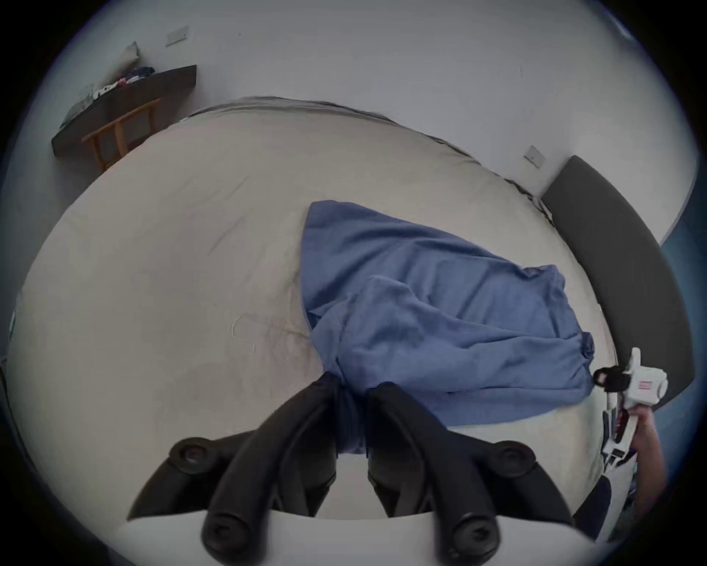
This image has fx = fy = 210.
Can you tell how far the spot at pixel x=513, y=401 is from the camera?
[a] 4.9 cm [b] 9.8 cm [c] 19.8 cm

c

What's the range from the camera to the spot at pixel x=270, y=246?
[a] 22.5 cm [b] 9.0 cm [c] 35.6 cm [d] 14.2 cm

a

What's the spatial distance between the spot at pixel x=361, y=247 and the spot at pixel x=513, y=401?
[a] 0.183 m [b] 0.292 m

b

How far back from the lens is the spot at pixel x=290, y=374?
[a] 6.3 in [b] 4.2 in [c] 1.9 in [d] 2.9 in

a

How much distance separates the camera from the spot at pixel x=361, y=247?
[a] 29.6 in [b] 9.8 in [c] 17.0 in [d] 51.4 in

b

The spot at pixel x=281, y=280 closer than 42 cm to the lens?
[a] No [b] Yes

b

